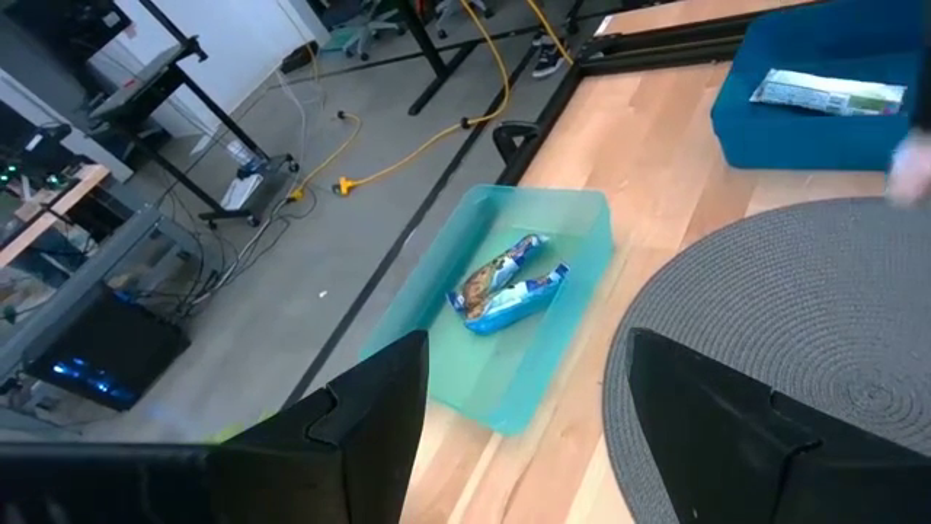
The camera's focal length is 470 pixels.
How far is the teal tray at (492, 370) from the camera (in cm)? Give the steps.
True span ≈ 25.9 cm
Edge pixels: (438, 400), (555, 189)
Apparent span = √((555 - 438)² + (400 - 189)²) = 241 px
Distance = focal length · true span / apparent span = 470 · 25.9 / 241 = 50.5 cm
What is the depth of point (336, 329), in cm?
213.2
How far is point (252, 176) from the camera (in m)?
3.468
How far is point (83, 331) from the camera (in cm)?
236.8
